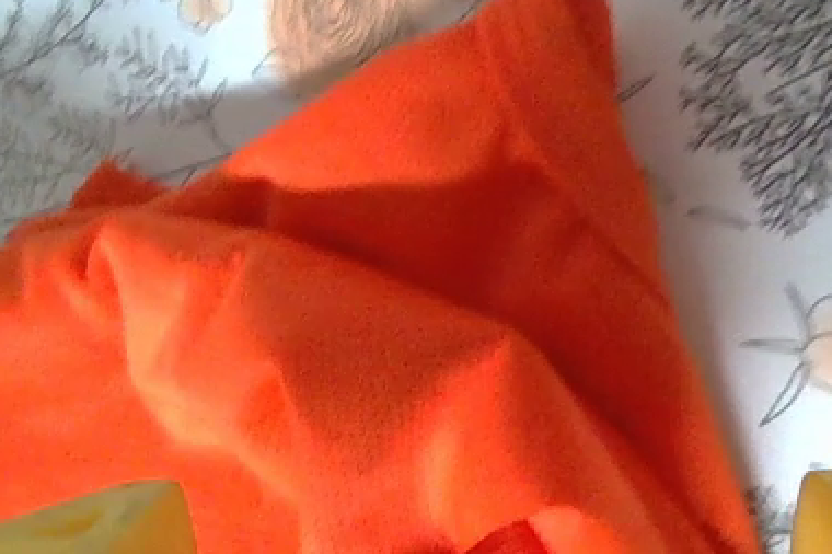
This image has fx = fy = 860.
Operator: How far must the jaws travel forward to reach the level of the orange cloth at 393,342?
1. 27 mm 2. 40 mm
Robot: 2
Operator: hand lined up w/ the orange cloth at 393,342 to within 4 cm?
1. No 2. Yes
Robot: 2
